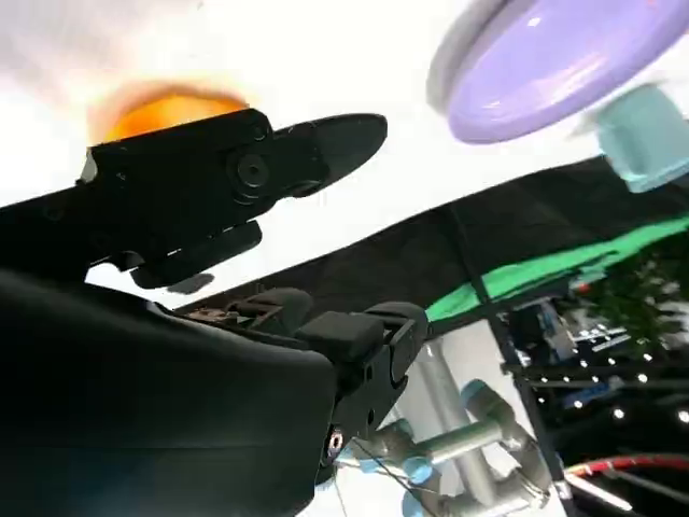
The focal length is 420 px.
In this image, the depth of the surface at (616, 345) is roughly 4.51 metres.
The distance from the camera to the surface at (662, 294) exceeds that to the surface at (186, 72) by 3.59 metres.
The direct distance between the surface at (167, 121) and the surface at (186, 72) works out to 0.03 metres.
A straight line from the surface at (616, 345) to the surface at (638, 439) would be 1.09 metres long.
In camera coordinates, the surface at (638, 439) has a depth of 4.56 metres.
